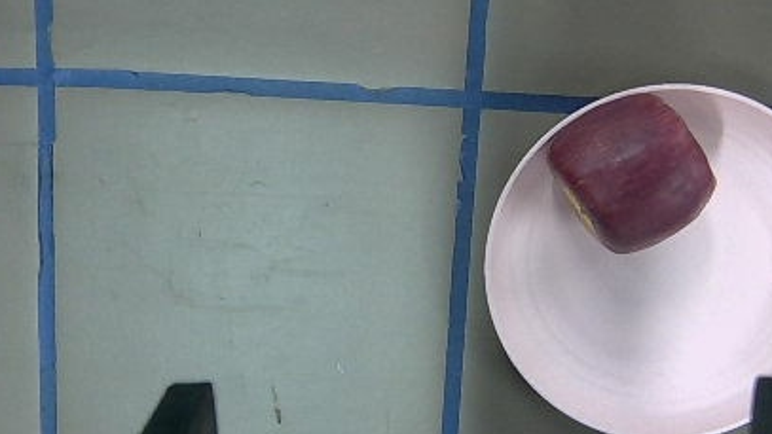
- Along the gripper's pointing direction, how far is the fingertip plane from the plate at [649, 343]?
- The plate at [649, 343]: 32.9cm.
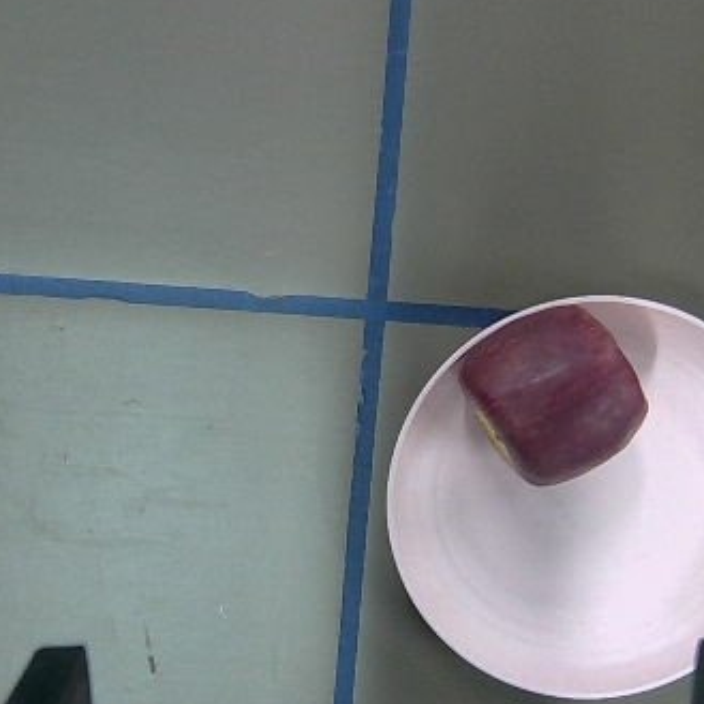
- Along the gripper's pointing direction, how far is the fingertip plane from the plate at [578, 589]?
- The plate at [578, 589]: 33.2cm.
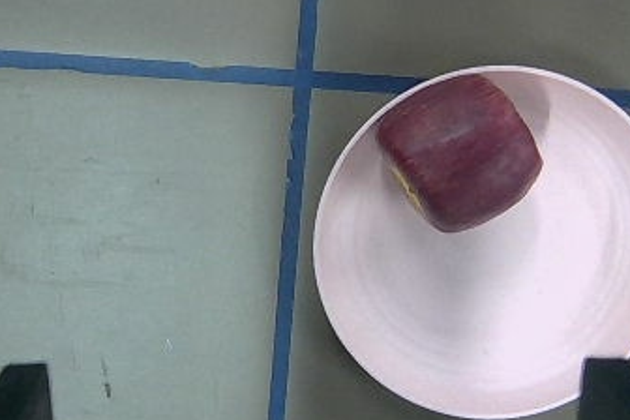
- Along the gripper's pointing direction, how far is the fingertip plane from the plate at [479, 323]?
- The plate at [479, 323]: 33.0cm.
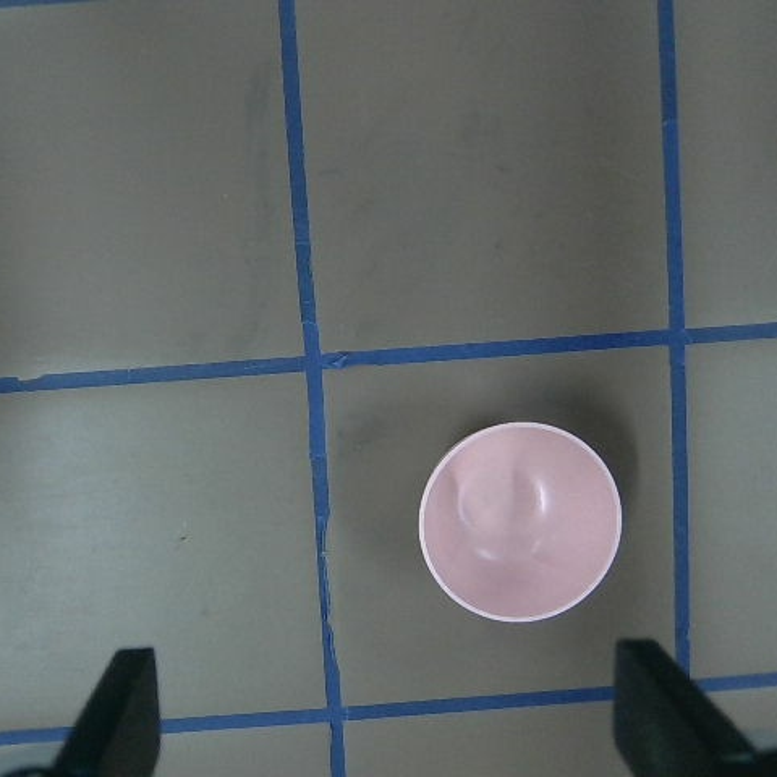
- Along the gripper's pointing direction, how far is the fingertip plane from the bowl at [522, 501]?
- The bowl at [522, 501]: 31.8cm.
